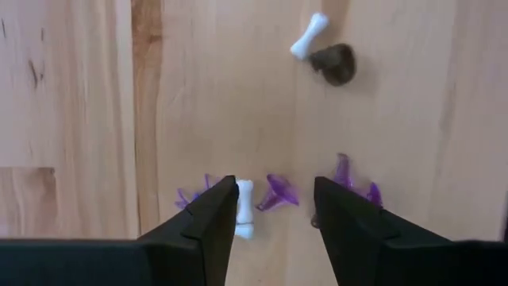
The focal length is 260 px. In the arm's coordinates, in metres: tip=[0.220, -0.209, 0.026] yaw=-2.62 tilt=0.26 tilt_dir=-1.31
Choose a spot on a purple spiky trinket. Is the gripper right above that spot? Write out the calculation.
Purple spiky trinket: at (277, 191)
Going straight down, the gripper lands at: (268, 171)
Gap right in the picture ≈ 0.005 m
Gap up in the picture ≈ -0.012 m
Picture right, in the arm's axes = (cos(yaw), sin(yaw)) = (cos(-2.62), sin(-2.62)) = (-0.867, -0.498)
Picture up, in the arm's axes = (-sin(yaw), cos(yaw)) = (0.498, -0.867)
Move = gap right · picture right + gap up · picture up = 0.005 · (-0.867, -0.498) + (-0.012) · (0.498, -0.867) = (-0.010, 0.008) m
Target = tip + move = (0.220, -0.209) + (-0.010, 0.008) = (0.210, -0.201) m
Length of the move = √((-0.010)² + 0.008²) = 0.013 m
Lined up (within 0.02 m)? 0.013 < 0.02, so yes
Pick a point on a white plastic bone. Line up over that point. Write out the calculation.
White plastic bone: at (244, 208)
Going straight down, the gripper lands at: (268, 171)
Gap right in the picture ≈ -0.015 m
Gap up in the picture ≈ -0.020 m
Picture right, in the arm's axes = (cos(yaw), sin(yaw)) = (cos(-2.62), sin(-2.62)) = (-0.867, -0.498)
Picture up, in the arm's axes = (-sin(yaw), cos(yaw)) = (0.498, -0.867)
Move = gap right · picture right + gap up · picture up = -0.015 · (-0.867, -0.498) + (-0.020) · (0.498, -0.867) = (0.003, 0.025) m
Target = tip + move = (0.220, -0.209) + (0.003, 0.025) = (0.223, -0.184) m
Length of the move = √(0.003² + 0.025²) = 0.025 m
Lined up to begin with (within 0.02 m)? 0.025 ≥ 0.02, so no
